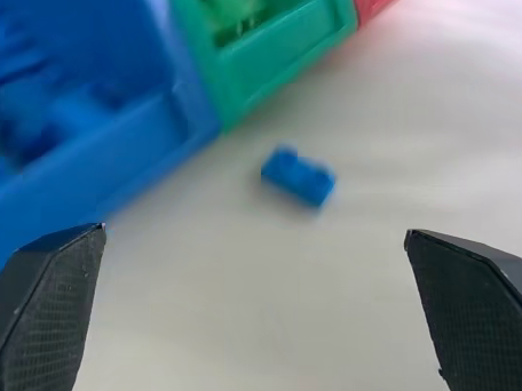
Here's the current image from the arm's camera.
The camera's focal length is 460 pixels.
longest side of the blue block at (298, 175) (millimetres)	29
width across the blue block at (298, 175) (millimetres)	15
